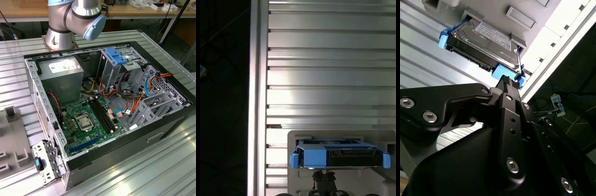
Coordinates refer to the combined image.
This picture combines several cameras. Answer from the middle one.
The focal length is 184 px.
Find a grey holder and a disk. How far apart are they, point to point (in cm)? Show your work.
Grey holder: pixel (342, 136), depth ≈ 36.6 cm
Disk: pixel (342, 157), depth ≈ 21.6 cm
Difference in the image plane ≈ 2.5 cm
Depth difference = 36.6 − 21.6 = 15.0 cm
Total distance = √(difference in the image plane² + depth difference²) = √(2.5² + 15.0²) = 15.2 cm
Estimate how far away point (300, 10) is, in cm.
38.4
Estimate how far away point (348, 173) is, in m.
0.359
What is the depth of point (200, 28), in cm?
120.3
